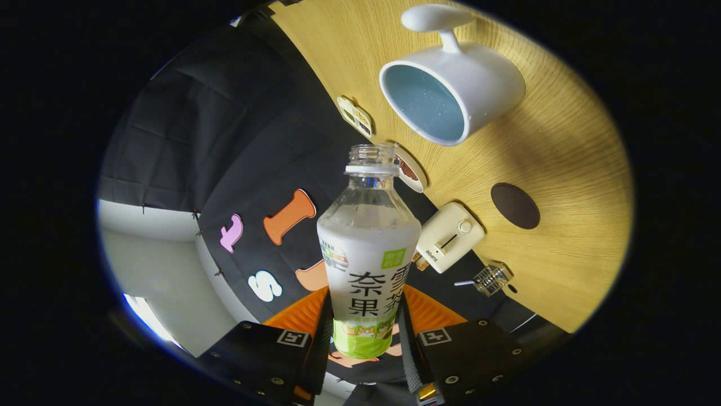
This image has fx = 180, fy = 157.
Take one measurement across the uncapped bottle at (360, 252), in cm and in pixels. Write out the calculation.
True size ≈ 5.1 cm
Edges: (323, 258), (417, 243)
Apparent size = √((417 - 323)² + (258 - 243)²) = 95 px
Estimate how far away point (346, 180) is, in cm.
75.6
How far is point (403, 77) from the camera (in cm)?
9.8
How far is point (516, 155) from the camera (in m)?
0.168
